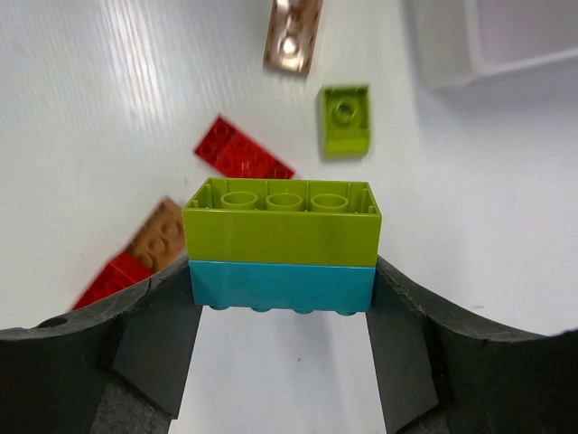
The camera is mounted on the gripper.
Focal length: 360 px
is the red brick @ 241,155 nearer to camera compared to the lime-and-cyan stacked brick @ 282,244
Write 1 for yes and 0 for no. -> 0
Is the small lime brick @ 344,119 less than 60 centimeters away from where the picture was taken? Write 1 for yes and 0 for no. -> 1
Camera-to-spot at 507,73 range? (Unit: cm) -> 25.6
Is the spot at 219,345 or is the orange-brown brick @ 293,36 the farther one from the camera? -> spot at 219,345
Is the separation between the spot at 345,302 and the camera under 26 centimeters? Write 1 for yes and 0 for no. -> 1
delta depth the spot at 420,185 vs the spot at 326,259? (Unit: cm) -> 14.8
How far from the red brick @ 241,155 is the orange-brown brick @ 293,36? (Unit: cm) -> 8.6
